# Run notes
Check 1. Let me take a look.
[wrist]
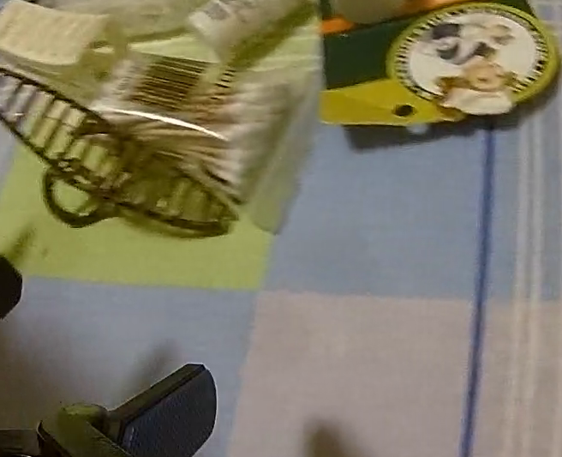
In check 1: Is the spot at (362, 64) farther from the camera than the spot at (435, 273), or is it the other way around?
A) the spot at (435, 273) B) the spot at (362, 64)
B
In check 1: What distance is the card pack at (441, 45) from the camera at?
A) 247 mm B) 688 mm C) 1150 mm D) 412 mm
A
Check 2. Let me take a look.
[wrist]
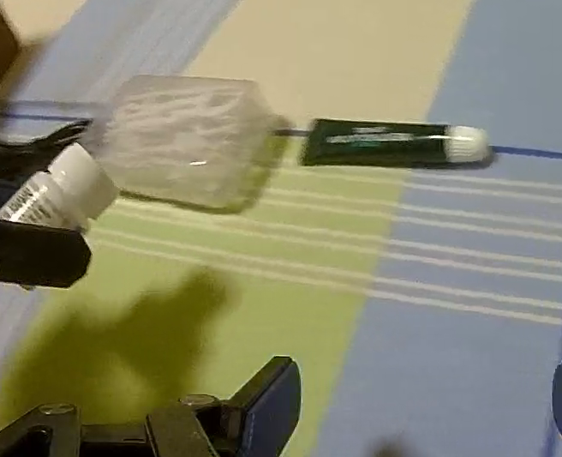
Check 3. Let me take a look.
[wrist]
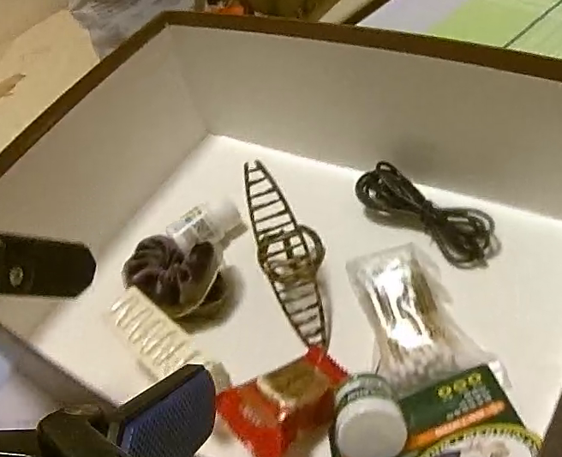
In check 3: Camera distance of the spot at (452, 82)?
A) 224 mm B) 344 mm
B
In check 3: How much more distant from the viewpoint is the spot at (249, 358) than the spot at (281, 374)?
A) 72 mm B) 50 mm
B
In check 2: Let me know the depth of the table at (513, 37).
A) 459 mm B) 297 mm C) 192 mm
B
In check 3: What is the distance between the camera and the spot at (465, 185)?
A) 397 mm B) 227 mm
A
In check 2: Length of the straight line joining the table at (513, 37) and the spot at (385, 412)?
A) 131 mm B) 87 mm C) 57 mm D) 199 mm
D
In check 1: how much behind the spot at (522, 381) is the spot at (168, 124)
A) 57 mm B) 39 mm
A
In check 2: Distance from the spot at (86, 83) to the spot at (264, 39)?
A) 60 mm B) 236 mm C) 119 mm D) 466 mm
C
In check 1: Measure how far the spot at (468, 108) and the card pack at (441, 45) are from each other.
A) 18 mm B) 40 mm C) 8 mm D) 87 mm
B
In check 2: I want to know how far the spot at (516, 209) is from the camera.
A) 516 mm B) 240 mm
B
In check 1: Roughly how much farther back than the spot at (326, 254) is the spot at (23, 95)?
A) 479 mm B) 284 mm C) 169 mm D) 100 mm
D
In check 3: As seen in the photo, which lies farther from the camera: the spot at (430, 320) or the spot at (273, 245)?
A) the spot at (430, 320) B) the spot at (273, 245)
B
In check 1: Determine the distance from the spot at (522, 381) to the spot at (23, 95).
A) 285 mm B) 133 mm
A
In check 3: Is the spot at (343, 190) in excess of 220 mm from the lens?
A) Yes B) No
A
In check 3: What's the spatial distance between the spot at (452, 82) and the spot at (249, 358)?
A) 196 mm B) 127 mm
A
